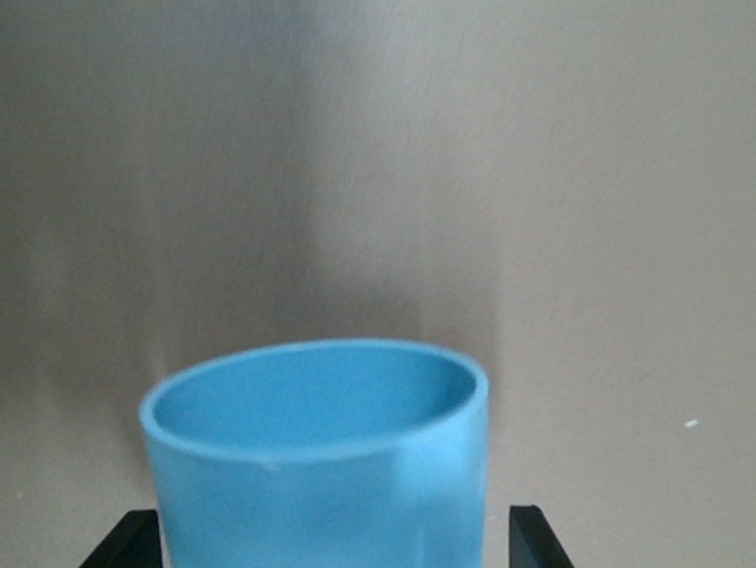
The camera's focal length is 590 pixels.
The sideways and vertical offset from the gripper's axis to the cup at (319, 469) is 0.0 in left and 1.3 in up.
